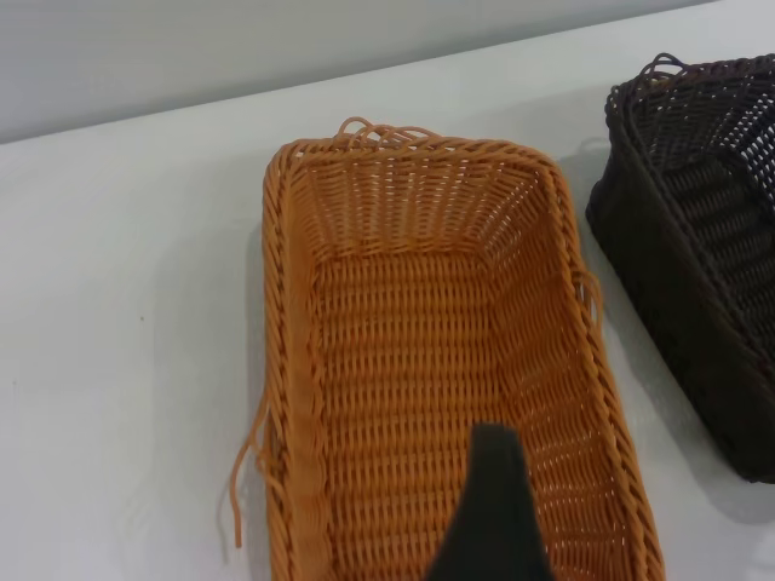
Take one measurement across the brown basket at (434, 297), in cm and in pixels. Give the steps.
Physical size ≈ 23.4 cm
Edges: (447, 138), (447, 524)
Apparent size = 524 - 138 = 386 px
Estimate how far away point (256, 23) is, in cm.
54.0
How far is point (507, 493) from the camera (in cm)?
10.0
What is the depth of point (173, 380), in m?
0.457
